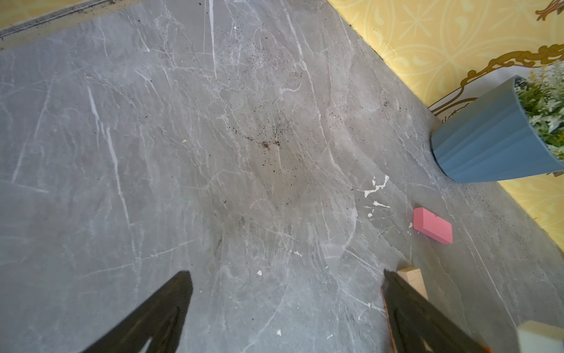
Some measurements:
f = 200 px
L/R of the blue pot @ column 488, row 146 w.r.t. gripper = right
the pink block @ column 429, row 223 lateral displacement = 0.20 meters right
